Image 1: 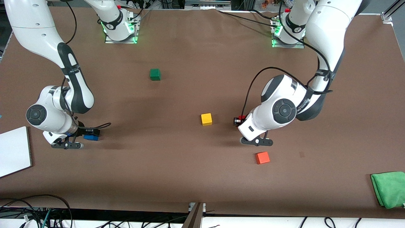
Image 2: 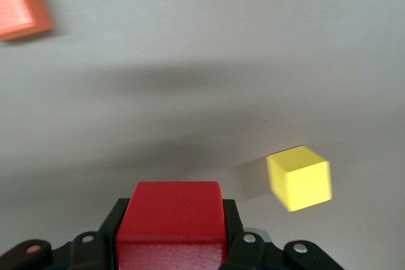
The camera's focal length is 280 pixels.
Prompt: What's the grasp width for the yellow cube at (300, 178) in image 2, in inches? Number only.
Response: 3.0

